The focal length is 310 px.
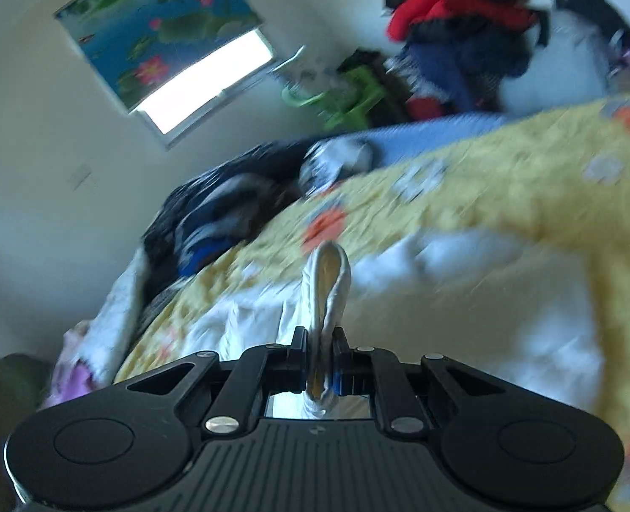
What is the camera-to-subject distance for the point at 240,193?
72.5 centimetres

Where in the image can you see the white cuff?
(327, 289)

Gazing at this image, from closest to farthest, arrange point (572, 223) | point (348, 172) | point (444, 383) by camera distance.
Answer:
point (444, 383), point (572, 223), point (348, 172)

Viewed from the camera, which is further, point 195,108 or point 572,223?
point 195,108

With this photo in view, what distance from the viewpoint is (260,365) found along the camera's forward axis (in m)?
0.082

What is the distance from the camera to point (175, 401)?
0.198 ft

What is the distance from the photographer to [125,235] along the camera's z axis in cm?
179.4

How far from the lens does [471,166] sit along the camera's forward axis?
1.358ft

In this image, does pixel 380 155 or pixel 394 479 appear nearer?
pixel 394 479

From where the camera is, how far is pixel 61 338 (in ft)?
5.380

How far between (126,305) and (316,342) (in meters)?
0.993

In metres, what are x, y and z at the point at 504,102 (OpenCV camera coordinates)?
(0.819, -0.667, 1.066)

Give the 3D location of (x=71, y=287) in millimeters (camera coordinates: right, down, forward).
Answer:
(-1630, 205, 1648)

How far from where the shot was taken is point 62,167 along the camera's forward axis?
1480 millimetres

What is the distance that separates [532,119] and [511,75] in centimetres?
87.5

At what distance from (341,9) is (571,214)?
249.7cm

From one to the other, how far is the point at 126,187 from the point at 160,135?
1.321 ft

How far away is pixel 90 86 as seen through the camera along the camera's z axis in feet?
4.726
